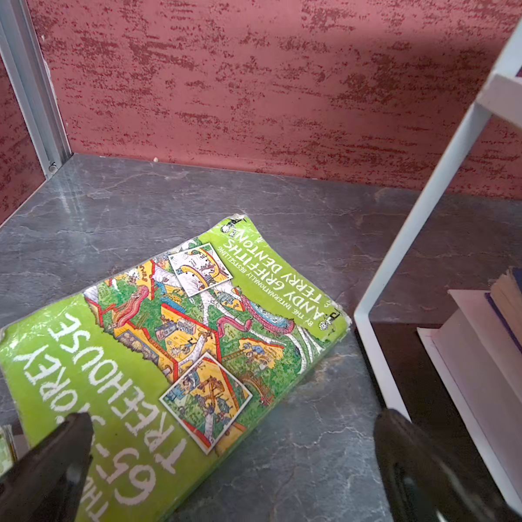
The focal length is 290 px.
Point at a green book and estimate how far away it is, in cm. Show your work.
Location: (180, 346)
Edge pixels: (131, 267), (226, 455)
Size in pixels = sqrt((226 - 131)^2 + (455 - 267)^2) = 211 px
Real size ≈ 13.0 cm
Distance = focal length * real size / size in pixels = 290 * 13.0 / 211 = 17.9 cm
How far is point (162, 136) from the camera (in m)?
0.430
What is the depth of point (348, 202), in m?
0.378
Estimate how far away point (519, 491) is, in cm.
16.5
